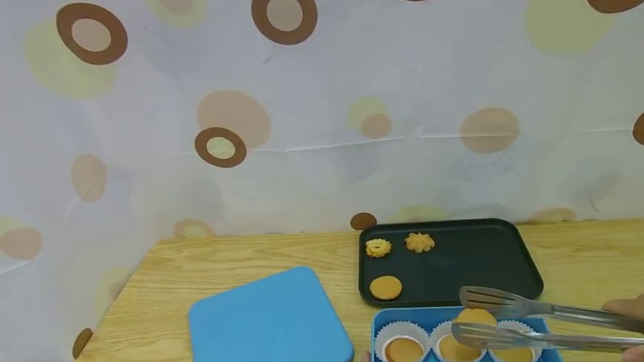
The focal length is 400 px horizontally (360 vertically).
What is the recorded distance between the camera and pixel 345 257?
1.979ft

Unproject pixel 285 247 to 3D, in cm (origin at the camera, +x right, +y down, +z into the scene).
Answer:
(-5.9, 12.1, 65.1)

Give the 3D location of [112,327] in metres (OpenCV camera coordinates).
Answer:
(-0.293, 0.229, 0.565)

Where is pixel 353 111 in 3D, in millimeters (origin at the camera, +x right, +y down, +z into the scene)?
(42, -101, 534)

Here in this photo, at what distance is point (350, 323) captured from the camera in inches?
19.68

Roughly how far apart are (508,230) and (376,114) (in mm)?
281

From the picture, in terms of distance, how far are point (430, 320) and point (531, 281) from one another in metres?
0.155

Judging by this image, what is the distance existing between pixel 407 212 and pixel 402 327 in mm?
222

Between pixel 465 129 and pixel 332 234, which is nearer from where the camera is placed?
pixel 465 129

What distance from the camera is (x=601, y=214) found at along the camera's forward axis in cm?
58.6

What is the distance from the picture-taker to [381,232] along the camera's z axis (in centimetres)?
63.6

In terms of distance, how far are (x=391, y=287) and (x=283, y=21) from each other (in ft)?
1.284

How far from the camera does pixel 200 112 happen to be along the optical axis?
559 mm

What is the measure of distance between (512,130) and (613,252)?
240mm

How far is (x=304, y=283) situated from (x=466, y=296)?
0.790ft

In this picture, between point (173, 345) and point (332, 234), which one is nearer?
point (173, 345)

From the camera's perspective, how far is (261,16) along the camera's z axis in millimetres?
467

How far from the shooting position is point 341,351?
18.41 inches

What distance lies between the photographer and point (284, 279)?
1.903 feet

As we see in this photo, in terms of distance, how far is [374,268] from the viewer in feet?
1.886
